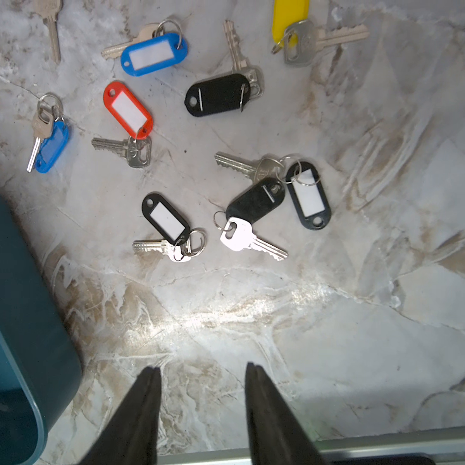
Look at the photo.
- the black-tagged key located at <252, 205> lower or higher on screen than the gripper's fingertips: Higher
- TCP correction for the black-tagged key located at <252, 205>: Right by 3 cm and up by 2 cm
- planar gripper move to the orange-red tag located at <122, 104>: Left by 7 cm and up by 8 cm
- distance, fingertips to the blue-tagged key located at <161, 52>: 19 cm
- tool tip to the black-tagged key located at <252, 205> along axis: 12 cm
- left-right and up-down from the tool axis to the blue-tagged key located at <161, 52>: Left by 3 cm and up by 11 cm
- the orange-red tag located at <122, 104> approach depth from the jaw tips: 16 cm
